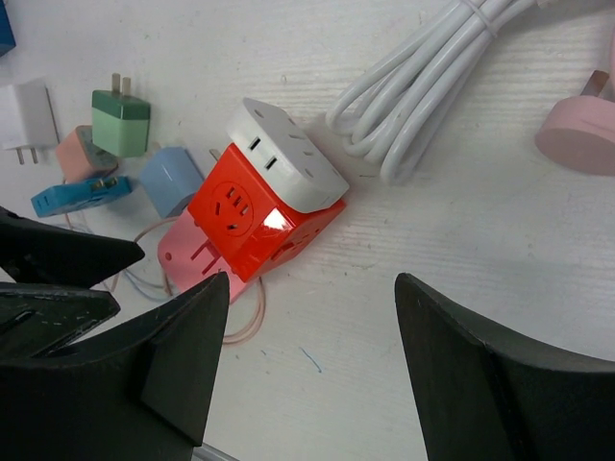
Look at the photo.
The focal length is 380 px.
the red cube socket seen at <252, 219> side relative to gripper (left/right): Left.
fingertip plane to the pink plug seen at <577, 134>: 4.1 cm.
left or right the white plug block seen at <286, 157>: Left.
